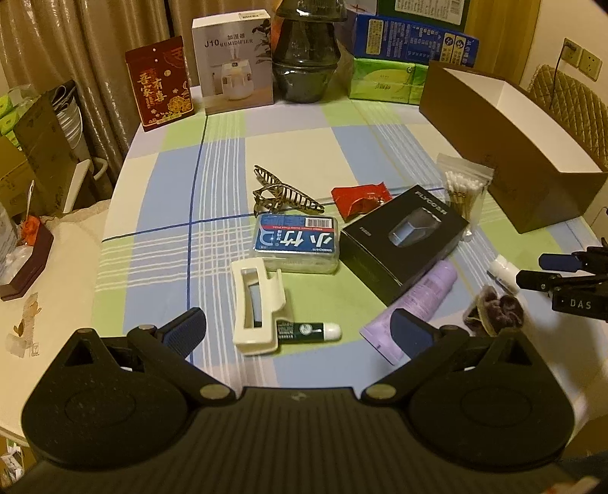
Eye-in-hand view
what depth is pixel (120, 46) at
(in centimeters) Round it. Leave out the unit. 96
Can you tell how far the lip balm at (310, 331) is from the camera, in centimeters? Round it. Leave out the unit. 23
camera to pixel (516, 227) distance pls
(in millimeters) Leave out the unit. 320
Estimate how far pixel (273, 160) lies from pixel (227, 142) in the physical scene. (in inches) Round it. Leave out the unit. 4
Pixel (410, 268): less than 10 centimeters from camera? No.
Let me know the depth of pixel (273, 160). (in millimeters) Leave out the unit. 399
